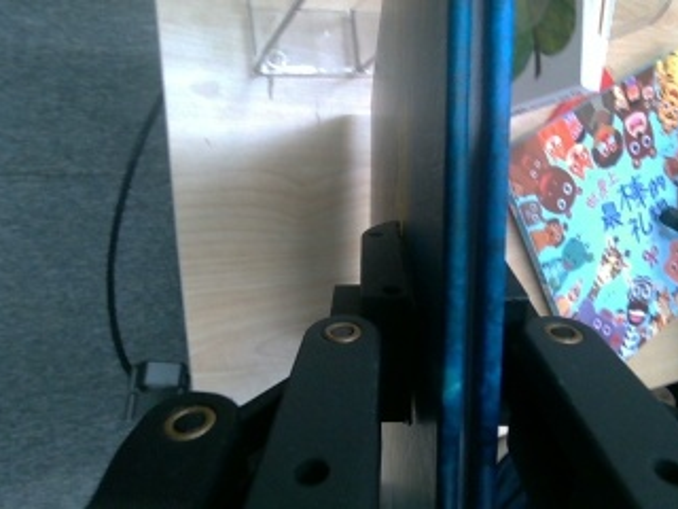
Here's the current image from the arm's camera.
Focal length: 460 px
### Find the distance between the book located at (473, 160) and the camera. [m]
around 0.065 m

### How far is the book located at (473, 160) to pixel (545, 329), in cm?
around 3.2 cm

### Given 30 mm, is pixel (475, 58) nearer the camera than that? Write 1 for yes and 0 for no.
0

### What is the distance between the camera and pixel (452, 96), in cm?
around 6.5 cm

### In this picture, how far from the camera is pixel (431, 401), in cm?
around 7.4 cm

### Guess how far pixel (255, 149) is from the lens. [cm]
around 33.9 cm

